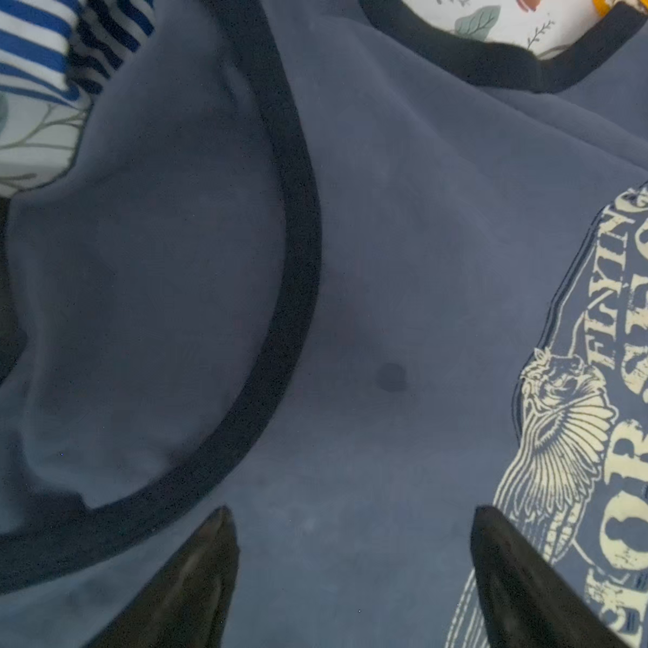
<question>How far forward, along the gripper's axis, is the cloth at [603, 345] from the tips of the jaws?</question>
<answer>I'd say 9.0 cm.</answer>
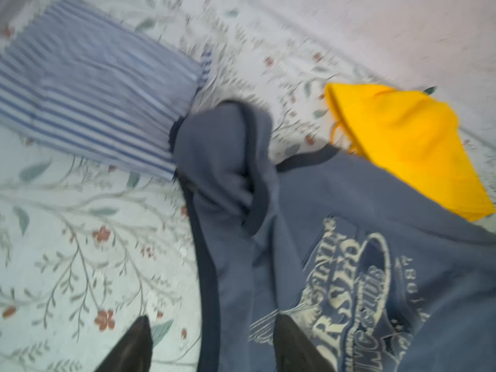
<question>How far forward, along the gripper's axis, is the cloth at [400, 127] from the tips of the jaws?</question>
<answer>I'd say 27.4 cm.</answer>
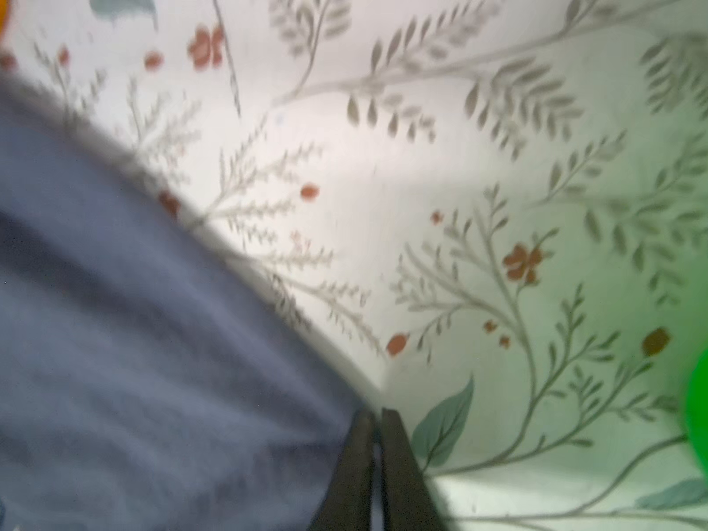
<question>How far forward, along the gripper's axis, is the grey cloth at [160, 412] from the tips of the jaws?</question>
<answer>I'd say 1.3 cm.</answer>
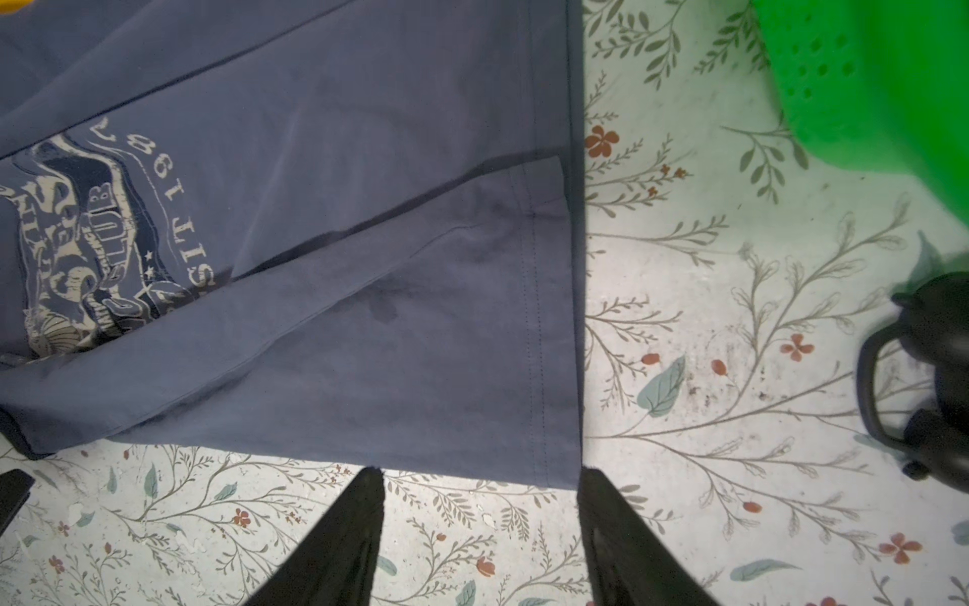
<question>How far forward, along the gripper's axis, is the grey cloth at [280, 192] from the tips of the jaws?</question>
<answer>I'd say 14.6 cm.</answer>
